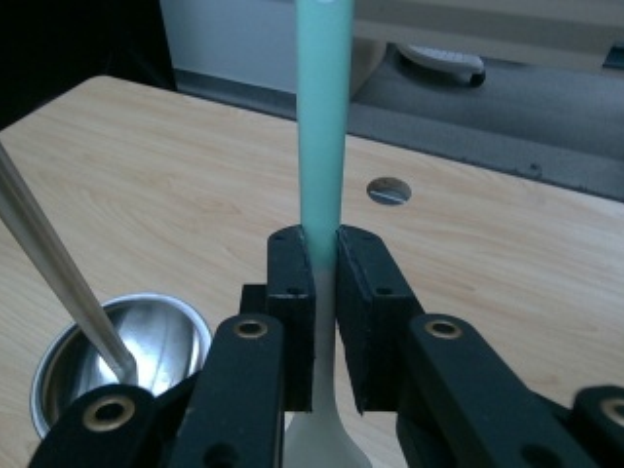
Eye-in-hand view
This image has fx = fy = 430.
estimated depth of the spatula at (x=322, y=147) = 8.8 cm
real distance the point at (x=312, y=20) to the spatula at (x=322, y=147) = 2.4 cm
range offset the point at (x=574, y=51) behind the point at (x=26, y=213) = 103.1 cm
